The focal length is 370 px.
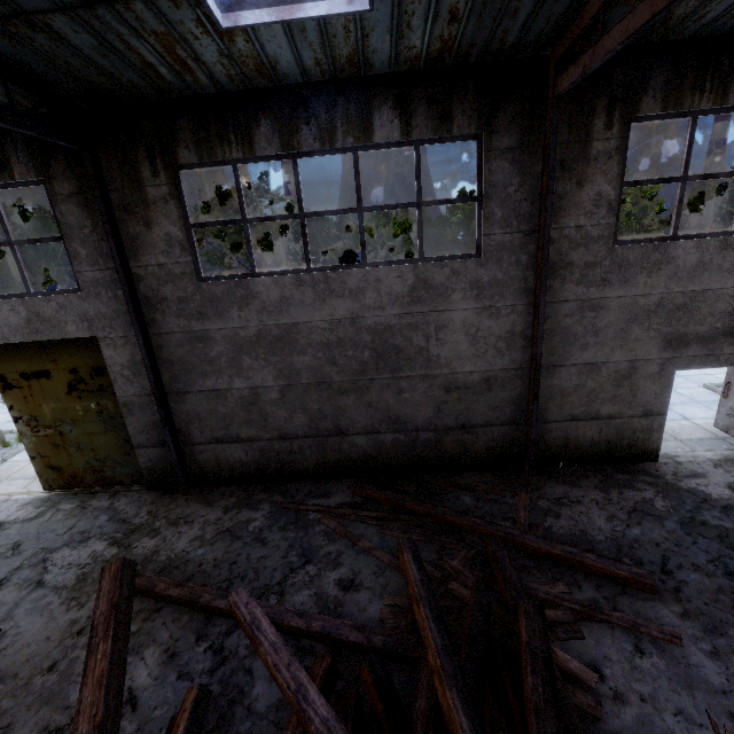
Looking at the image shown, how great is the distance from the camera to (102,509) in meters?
8.44

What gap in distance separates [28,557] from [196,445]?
357 centimetres

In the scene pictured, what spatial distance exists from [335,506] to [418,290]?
15.9 feet

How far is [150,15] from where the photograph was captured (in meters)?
4.45

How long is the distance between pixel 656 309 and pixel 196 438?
1011 centimetres

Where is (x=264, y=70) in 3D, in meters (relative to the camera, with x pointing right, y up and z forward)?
(-1.61, 4.65, 5.76)

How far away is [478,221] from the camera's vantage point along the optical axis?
6.86 m

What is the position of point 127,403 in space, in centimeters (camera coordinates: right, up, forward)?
(-536, -81, 822)

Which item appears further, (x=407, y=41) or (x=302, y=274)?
(x=302, y=274)

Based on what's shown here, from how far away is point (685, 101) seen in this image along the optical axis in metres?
6.11

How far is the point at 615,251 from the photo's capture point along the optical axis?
272 inches

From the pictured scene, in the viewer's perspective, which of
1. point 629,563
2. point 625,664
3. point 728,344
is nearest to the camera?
point 625,664

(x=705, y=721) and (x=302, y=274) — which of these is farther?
(x=302, y=274)

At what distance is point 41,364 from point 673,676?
1222cm

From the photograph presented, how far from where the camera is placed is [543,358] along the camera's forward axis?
7.62 meters

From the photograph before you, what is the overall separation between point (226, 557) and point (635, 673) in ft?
20.8

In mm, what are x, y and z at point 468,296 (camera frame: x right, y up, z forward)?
(2005, 1393, 7250)

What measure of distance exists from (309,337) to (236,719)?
229 inches

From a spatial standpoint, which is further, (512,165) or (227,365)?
(227,365)

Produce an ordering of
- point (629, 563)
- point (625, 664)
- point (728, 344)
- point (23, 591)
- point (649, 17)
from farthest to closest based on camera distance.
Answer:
point (728, 344) > point (23, 591) > point (629, 563) > point (625, 664) > point (649, 17)

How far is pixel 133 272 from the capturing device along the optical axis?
7.28m

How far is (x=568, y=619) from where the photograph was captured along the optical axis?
5.08 metres

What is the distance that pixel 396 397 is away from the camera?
7996mm
